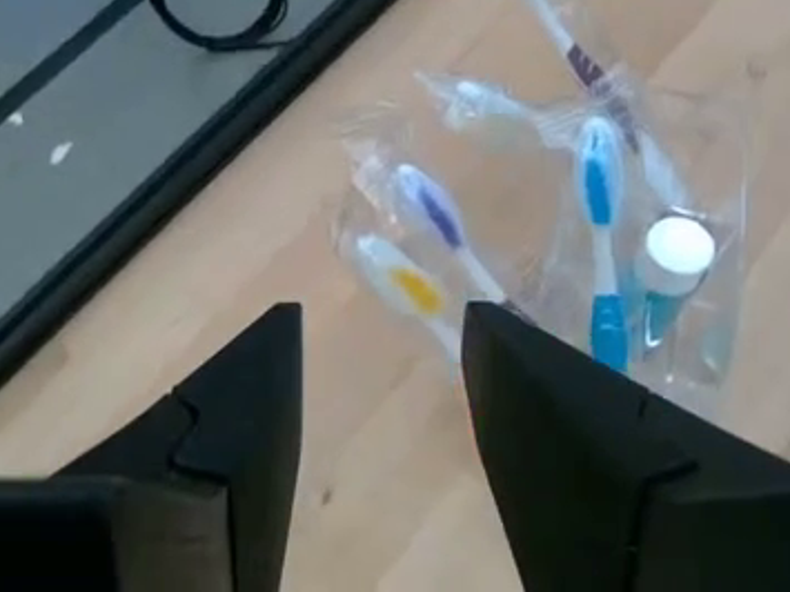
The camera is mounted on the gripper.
**If the gripper were to line up with the toothbrush at <601, 161>, would it shift left or right?
Options: right | left**
right

**How far forward is the toothbrush at <601, 161>, measured from the fingertips along where the gripper points?
Options: 4.4 cm | 9.2 cm | 19.1 cm**
9.2 cm

